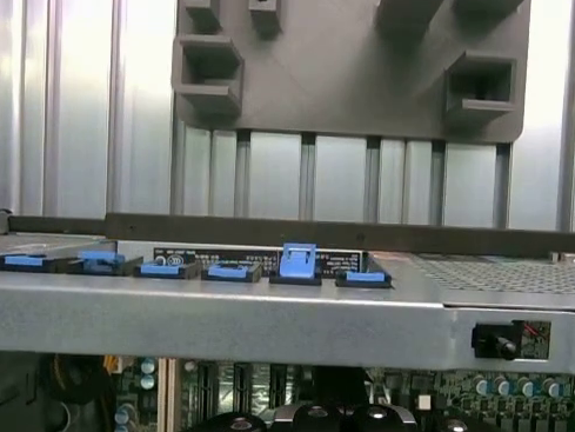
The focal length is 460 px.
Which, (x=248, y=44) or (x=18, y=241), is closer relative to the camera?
(x=18, y=241)

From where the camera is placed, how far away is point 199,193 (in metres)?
0.287

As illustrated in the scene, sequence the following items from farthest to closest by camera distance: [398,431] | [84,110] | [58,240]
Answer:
[84,110] > [58,240] > [398,431]

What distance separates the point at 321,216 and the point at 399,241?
4.9 centimetres

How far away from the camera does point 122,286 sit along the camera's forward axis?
123 mm

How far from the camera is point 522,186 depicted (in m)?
0.275

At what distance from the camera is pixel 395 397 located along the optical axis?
10.04 inches

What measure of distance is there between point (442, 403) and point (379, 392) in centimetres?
3.5

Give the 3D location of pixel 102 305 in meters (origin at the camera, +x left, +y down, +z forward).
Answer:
(0.046, 0.022, 0.117)

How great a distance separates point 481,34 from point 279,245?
0.174m

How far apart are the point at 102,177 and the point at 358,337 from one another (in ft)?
0.742

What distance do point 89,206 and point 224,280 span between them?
186 millimetres

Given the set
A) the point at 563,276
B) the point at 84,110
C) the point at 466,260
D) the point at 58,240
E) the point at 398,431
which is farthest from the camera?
the point at 84,110

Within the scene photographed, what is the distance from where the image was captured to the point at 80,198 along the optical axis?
0.291m

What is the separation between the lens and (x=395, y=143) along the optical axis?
28.0 cm

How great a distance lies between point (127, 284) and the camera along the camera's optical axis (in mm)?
127

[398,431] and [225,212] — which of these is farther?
[225,212]

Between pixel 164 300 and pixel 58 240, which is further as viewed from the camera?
pixel 58 240

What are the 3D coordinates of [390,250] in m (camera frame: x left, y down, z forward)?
(-0.060, 0.020, 0.264)

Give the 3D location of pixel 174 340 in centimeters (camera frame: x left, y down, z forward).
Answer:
(2.8, 3.1, 11.6)

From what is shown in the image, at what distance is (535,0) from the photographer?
0.904 feet

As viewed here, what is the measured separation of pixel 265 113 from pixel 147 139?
7.4 cm

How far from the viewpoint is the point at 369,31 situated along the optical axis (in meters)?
0.275
